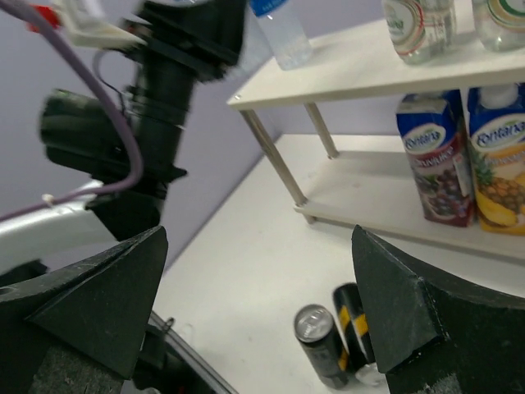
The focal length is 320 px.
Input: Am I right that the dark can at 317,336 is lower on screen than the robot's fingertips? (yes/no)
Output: Yes.
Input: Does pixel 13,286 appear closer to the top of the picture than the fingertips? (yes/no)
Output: No.
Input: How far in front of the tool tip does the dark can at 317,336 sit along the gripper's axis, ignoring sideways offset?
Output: Looks like 4.5 cm.
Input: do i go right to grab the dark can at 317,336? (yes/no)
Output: yes
